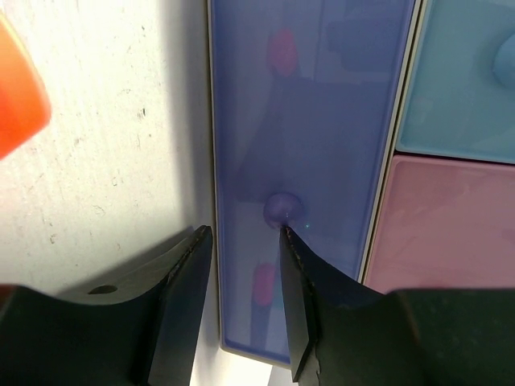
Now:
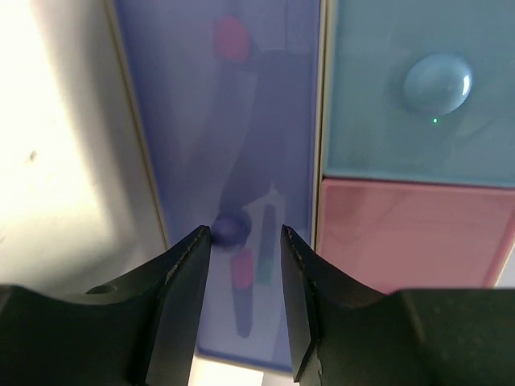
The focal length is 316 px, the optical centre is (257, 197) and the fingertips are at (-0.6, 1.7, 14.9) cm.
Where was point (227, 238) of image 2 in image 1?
[282, 213]
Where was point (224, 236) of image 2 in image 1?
[278, 211]
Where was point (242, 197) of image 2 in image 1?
[299, 175]
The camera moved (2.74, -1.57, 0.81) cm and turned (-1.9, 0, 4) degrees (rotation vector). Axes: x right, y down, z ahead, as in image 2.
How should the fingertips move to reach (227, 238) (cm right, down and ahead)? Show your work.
Same point in image 1: (282, 213)
Lens distortion: small
Without the rotation = (282, 213) rotated by (1.9, 0, -4) degrees = (283, 201)
Shift in x = 283 - 227 = 56 px
Pixels from centre = 283 - 257 = 26 px
Depth = (focal length * move right - pixels from centre * move ahead) / shift = (316 * 2.74 - 26 * 0.81) / 56 = (865.84 - 21.06) / 56 = 844.78 / 56 = 15.1 cm
Right of the camera = (x - centre x) * depth / focal length = (227 - 257) * 15.1 / 316 = -1.4 cm
Down from the camera = (y - centre y) * depth / focal length = (238 - 197) * 15.1 / 316 = 2.0 cm
From the fingertips = (right, down, depth) - fingertips = (-1.4, 2.0, 15.1) - (-0.6, 1.7, 14.9) = (-0.8, 0.3, 0.2) cm
If I closed now, would that point be between the fingertips? yes
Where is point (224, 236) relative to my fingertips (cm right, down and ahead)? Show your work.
Same point in image 1: (278, 211)
Lens distortion: small
Without the rotation = (278, 211) rotated by (1.9, 0, -4) degrees = (279, 199)
Shift in x = 279 - 224 = 55 px
Pixels from centre = 279 - 257 = 22 px
Depth = (focal length * move right - pixels from centre * move ahead) / shift = (316 * 2.74 - 22 * 0.81) / 55 = (865.84 - 17.82) / 55 = 848.02 / 55 = 15.4 cm
Right of the camera = (x - centre x) * depth / focal length = (224 - 257) * 15.4 / 316 = -1.6 cm
Down from the camera = (y - centre y) * depth / focal length = (236 - 197) * 15.4 / 316 = 1.9 cm
From the fingertips = (right, down, depth) - fingertips = (-1.6, 1.9, 15.4) - (-0.6, 1.7, 14.9) = (-1.0, 0.2, 0.5) cm
If I closed now, would that point be between the fingertips? yes
